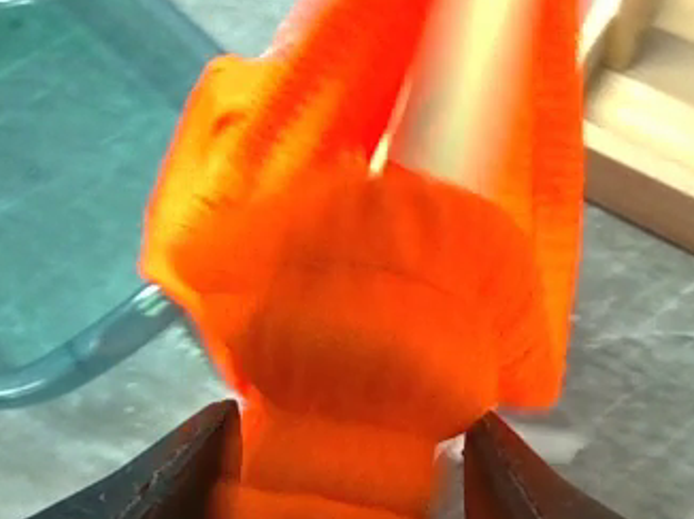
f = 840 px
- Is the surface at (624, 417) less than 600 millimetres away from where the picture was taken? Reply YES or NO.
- YES
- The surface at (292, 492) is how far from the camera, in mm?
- 125 millimetres
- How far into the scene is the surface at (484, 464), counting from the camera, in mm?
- 116 millimetres
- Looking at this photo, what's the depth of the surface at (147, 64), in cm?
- 61.5 centimetres
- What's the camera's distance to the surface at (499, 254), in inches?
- 5.3 inches
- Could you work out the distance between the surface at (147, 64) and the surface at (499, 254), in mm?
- 526 millimetres
